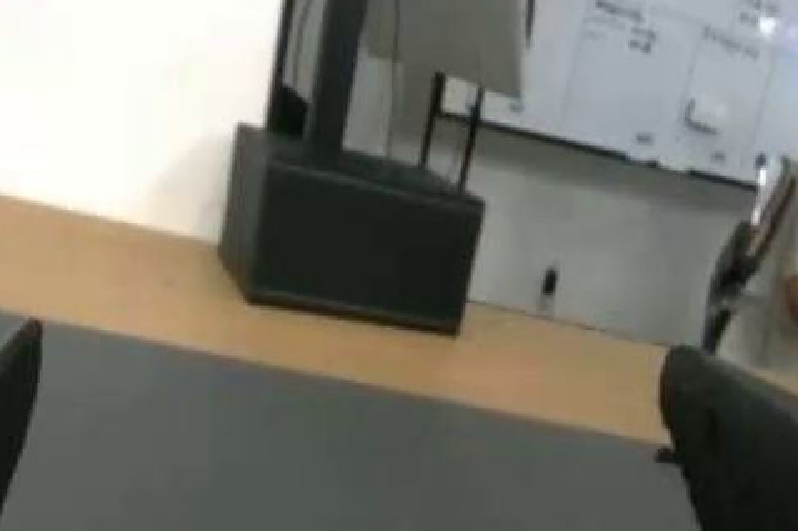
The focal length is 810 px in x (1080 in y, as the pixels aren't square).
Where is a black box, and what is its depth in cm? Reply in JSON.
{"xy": [367, 238], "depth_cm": 69.2}
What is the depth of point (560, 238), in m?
3.267
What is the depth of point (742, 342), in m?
2.220
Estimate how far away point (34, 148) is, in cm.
78.1
